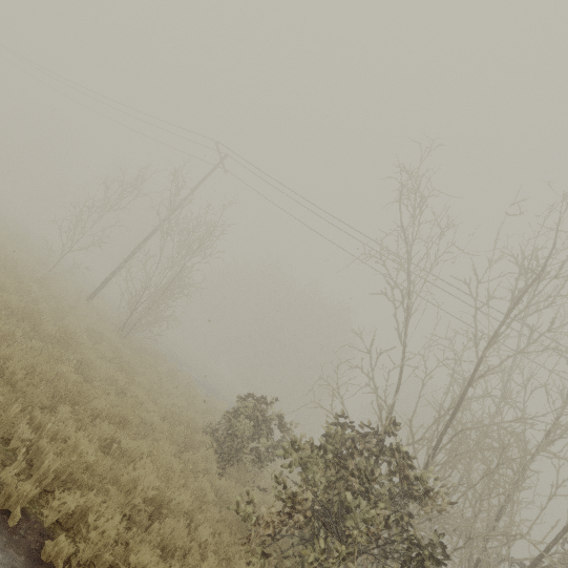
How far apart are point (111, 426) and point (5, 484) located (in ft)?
7.42

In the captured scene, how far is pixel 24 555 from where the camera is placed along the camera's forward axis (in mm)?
3582

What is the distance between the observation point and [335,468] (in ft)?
22.4

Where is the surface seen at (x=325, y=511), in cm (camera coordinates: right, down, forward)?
(81, 452, 702)

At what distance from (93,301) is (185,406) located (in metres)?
11.1

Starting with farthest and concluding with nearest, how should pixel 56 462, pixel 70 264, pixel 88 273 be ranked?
pixel 88 273 > pixel 70 264 > pixel 56 462

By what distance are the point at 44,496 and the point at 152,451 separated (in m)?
2.33

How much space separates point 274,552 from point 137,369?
808 centimetres

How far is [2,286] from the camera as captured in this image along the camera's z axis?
9.35 metres

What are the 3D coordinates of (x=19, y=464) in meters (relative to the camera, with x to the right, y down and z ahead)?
(-3.67, 2.49, 4.59)

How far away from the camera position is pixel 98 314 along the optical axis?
1536 centimetres

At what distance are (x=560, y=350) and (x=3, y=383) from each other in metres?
11.5

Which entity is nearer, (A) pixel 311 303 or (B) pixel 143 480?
(B) pixel 143 480

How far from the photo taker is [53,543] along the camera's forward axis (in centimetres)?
381

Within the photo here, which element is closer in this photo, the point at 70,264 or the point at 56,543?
the point at 56,543

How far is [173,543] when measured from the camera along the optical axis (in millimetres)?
4996

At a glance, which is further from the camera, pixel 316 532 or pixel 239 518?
pixel 239 518

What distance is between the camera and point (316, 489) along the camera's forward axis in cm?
625

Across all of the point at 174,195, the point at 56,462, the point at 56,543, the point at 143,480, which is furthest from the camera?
the point at 174,195

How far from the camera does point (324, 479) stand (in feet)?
22.2
